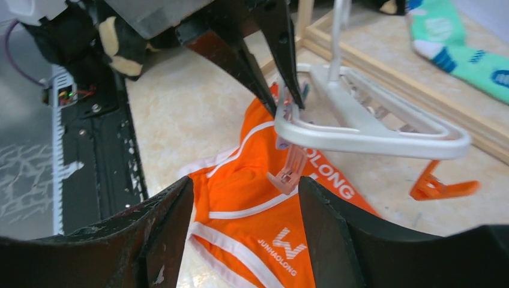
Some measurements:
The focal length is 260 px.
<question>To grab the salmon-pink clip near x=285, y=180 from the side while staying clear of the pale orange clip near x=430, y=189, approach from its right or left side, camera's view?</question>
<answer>left</answer>
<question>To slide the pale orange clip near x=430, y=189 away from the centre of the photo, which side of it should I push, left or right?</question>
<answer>left</answer>
